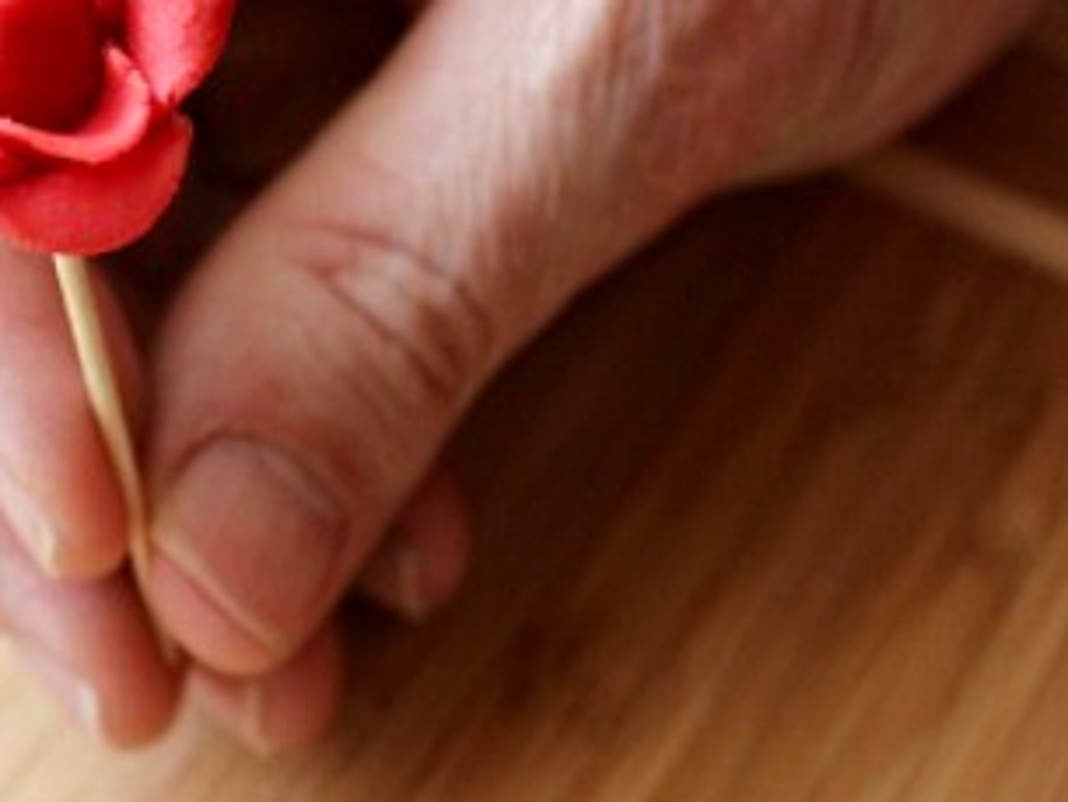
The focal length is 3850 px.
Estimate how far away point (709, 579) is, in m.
0.399
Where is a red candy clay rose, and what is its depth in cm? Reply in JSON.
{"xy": [12, 22], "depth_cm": 29.5}
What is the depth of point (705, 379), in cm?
41.7
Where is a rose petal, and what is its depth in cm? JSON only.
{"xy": [85, 197], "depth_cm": 29.5}
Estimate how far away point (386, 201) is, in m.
0.379
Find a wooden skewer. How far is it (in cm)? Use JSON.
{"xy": [110, 425], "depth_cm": 35.6}
